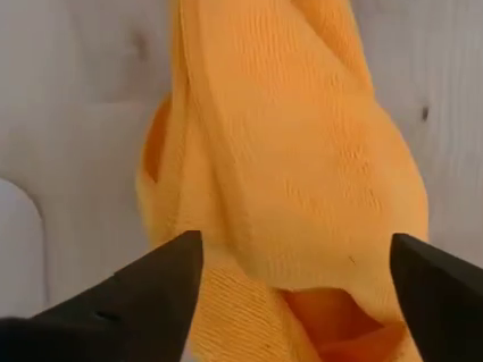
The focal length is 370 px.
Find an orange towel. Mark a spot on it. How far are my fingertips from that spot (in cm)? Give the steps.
Where the fingertips would meet: at (301, 244), depth ≈ 10.9 cm
Orange towel: at (286, 192), depth ≈ 11.2 cm
Ahead = object depth − fingertip depth = 11.2 − 10.9 = 0.3 cm
Right of the fingertips ≈ -0.4 cm
Down from the fingertips ≈ -1.5 cm
Total distance = √(ahead² + right² + down²) = √(0.3² + (-0.4)² + (-1.5)²) = 1.6 cm
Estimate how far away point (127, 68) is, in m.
0.154
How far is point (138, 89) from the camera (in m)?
0.156
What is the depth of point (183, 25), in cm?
11.8
